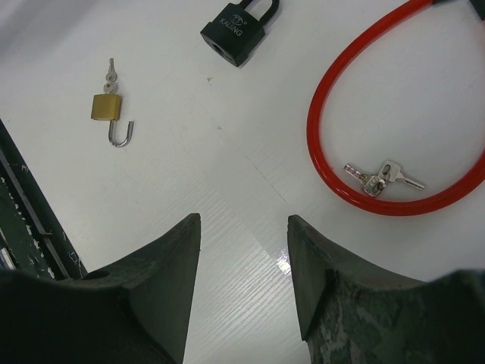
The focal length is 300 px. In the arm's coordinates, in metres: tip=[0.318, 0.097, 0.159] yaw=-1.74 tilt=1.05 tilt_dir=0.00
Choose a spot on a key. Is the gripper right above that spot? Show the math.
Key: pixel (389, 172)
Spot straight below the gripper: (290, 227)
Gap right in the image ~ 0.093 m
Gap up in the image ~ 0.048 m
Image right, in the arm's axes = (cos(yaw), sin(yaw)) = (cos(-1.74), sin(-1.74)) = (-0.168, -0.986)
Image up, in the arm's axes = (-sin(yaw), cos(yaw)) = (0.986, -0.168)
Move = gap right * image right + gap up * image up = 0.093 * (-0.168, -0.986) + 0.048 * (0.986, -0.168) = (0.032, -0.100) m
Goal = tip + move = (0.318, 0.097) + (0.032, -0.100) = (0.350, -0.003) m
Length of the move = sqrt(0.032**2 + (-0.100)**2) = 0.105 m
Lined up (within 0.02 m)? 0.105 >= 0.02, so no
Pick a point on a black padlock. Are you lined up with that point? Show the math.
Black padlock: pixel (235, 33)
Spot straight below the gripper: (290, 227)
Gap right in the image ~ -0.048 m
Gap up in the image ~ 0.201 m
Image right, in the arm's axes = (cos(yaw), sin(yaw)) = (cos(-1.74), sin(-1.74)) = (-0.168, -0.986)
Image up, in the arm's axes = (-sin(yaw), cos(yaw)) = (0.986, -0.168)
Move = gap right * image right + gap up * image up = -0.048 * (-0.168, -0.986) + 0.201 * (0.986, -0.168) = (0.206, 0.014) m
Goal = tip + move = (0.318, 0.097) + (0.206, 0.014) = (0.524, 0.111) m
Length of the move = sqrt(0.206**2 + 0.014**2) = 0.206 m
Lined up (within 0.02 m)? 0.206 >= 0.02, so no
